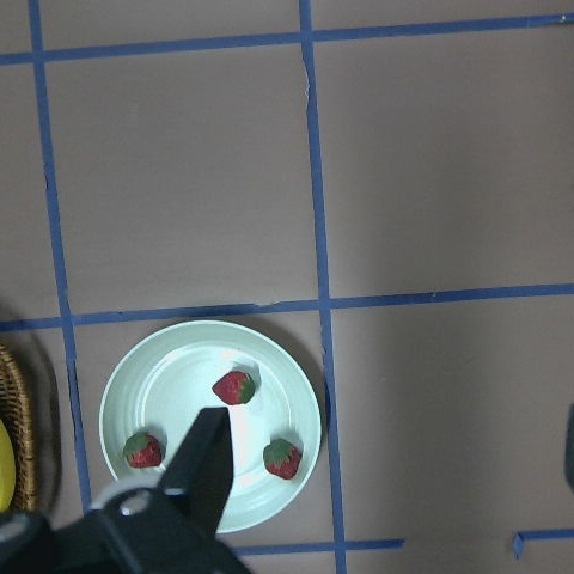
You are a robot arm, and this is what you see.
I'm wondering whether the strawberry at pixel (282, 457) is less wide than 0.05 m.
Yes.
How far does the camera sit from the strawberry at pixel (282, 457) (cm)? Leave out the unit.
49.1
